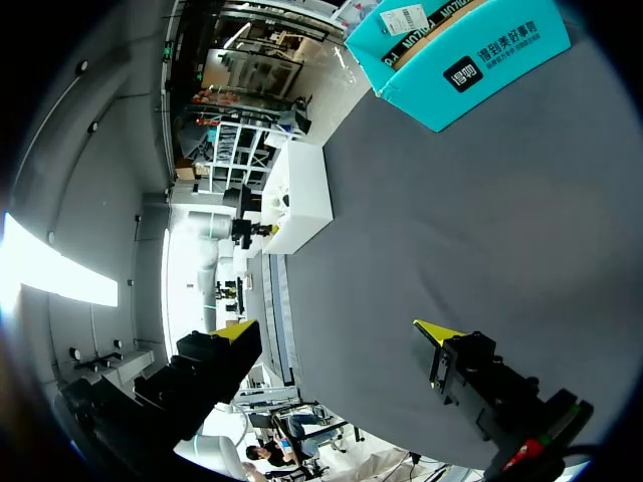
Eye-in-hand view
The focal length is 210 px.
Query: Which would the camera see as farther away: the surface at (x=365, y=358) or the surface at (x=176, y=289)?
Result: the surface at (x=176, y=289)
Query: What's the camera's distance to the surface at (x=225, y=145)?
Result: approximately 3.07 m
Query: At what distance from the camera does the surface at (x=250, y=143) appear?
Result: approximately 3.87 m
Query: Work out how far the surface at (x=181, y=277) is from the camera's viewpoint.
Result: approximately 3.76 m
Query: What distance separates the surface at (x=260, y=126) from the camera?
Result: approximately 2.86 m
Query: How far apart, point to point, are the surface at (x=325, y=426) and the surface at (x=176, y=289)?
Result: approximately 4.05 m
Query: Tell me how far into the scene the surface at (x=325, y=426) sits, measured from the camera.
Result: approximately 1.96 m
